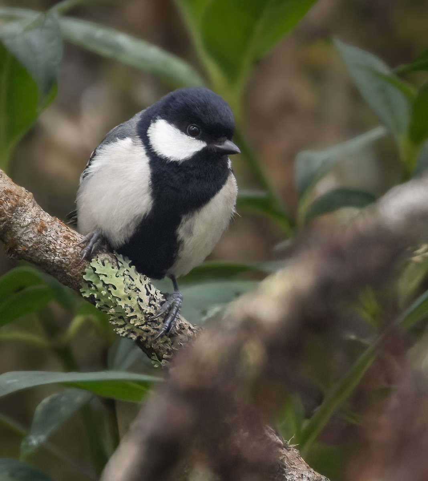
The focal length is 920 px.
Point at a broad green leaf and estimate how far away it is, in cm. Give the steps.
Location: (130, 51)
Edges: (59, 22), (202, 81)
Apparent size = sqrt((202 - 59)^2 + (81 - 22)^2) = 155 px
True size ≈ 6.0 cm
Distance = focal length * true size / apparent size = 920 * 6.0 / 155 = 35.6 cm
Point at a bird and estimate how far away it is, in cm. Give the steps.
Location: (162, 189)
Edges: (156, 337), (198, 87)
Apparent size = sqrt((198 - 156)^2 + (337 - 87)^2) = 254 px
True size ≈ 9.0 cm
Distance = focal length * true size / apparent size = 920 * 9.0 / 254 = 32.6 cm
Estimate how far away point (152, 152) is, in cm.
32.6
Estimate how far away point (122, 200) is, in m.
0.32
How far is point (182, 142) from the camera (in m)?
0.33
